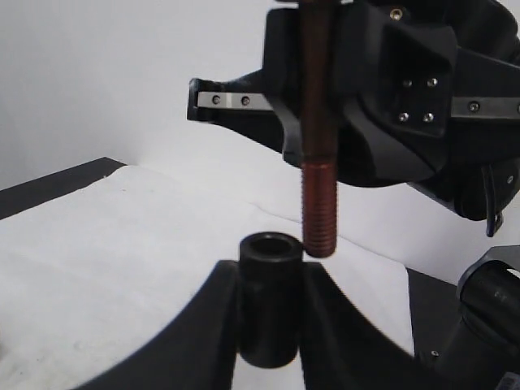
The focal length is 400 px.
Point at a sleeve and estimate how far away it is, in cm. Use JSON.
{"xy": [268, 300], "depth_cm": 10.2}
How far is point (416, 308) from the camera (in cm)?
62.8
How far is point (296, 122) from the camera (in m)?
0.10
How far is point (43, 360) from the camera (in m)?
0.38
